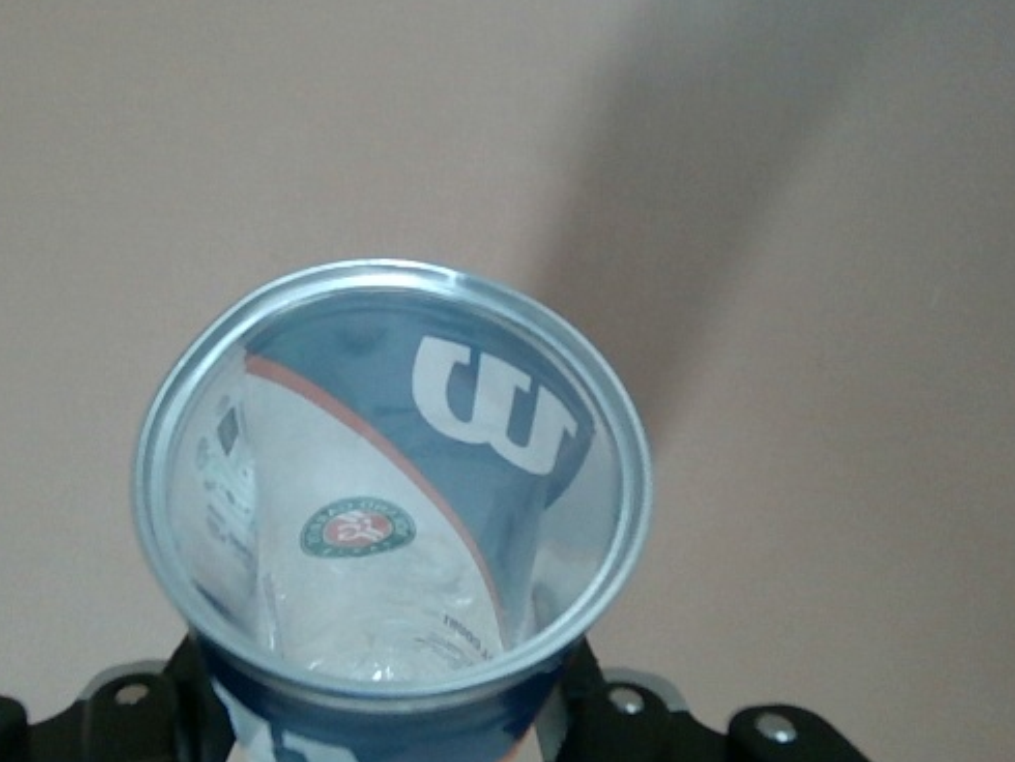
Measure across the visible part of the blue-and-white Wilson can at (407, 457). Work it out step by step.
True size ≈ 8.2 cm
Opposite edges: (240, 742), (507, 289)
Size in the image = √((507 − 240)² + (742 − 289)²) = 526 px
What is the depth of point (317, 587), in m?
0.161
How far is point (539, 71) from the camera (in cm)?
33.5
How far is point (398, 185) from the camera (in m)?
0.353
